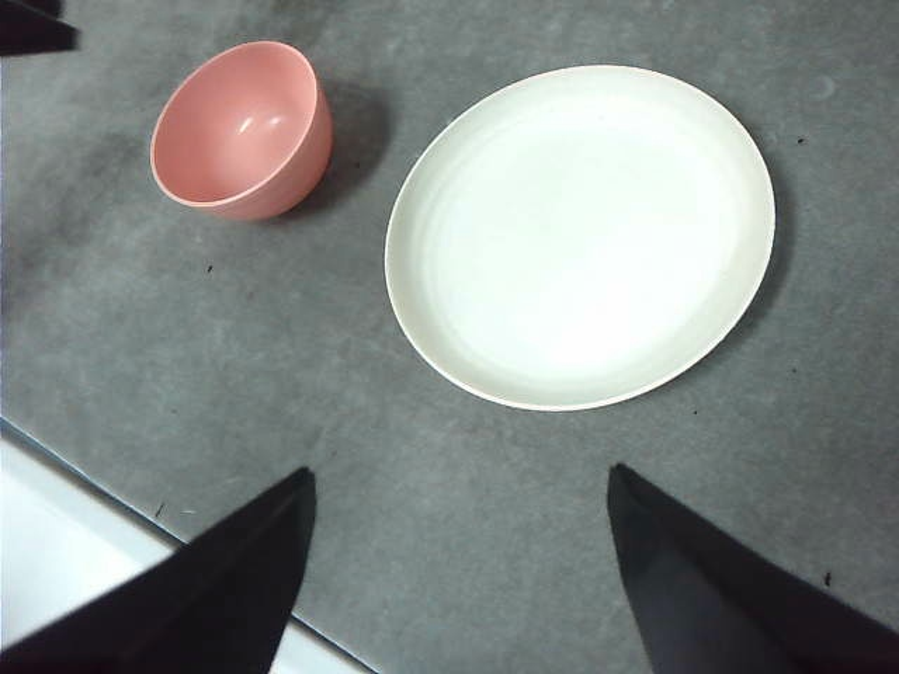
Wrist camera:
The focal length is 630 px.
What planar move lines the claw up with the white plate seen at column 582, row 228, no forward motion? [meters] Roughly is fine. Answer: right by 0.07 m, up by 0.00 m
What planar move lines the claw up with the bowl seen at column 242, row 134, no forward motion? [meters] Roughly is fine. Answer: left by 0.15 m, up by 0.04 m
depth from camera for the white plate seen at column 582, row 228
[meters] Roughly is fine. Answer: 0.35 m
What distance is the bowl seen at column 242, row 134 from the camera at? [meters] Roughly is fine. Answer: 0.45 m
